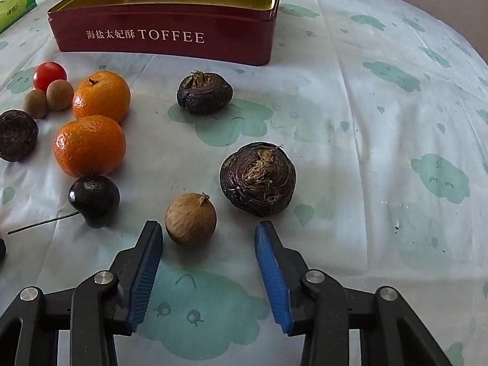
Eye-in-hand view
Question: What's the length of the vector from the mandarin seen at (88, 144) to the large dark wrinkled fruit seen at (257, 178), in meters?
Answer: ~0.086 m

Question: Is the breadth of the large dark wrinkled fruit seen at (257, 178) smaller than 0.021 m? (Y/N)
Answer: N

